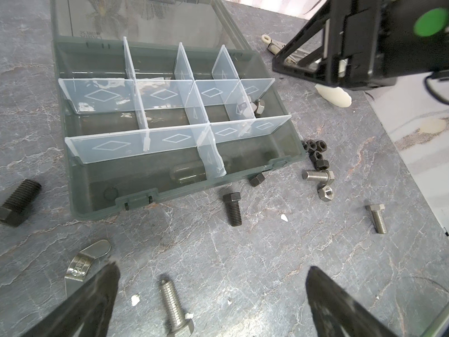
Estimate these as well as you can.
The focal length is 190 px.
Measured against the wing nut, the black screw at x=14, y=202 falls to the left in the image.
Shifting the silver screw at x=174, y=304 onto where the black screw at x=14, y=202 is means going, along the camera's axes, 143 millimeters to the left, 101 millimeters up and 21 millimeters back.
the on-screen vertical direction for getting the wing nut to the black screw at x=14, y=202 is up
